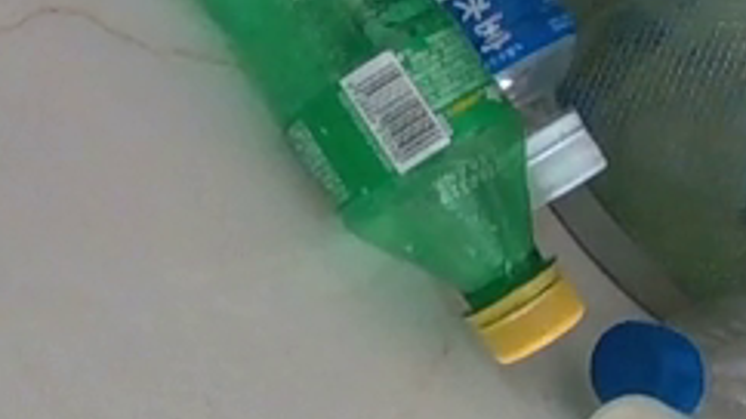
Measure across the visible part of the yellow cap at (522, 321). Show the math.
Physical span: about 3.0 cm
Opposite edges: (484, 346), (572, 290)
Apparent span = sqrt((572 - 484)^2 + (346 - 290)^2) = 104 px
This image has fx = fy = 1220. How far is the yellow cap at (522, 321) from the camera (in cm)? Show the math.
Distance = focal length * physical span / apparent span = 1220 * 3.0 / 104 = 35.2 cm
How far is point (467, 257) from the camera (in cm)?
34.3
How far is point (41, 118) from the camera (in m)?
0.321
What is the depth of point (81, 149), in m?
0.323
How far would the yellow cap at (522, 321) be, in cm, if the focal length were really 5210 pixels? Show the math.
Distance = focal length * physical span / apparent span = 5210 * 3.0 / 104 = 150.3 cm
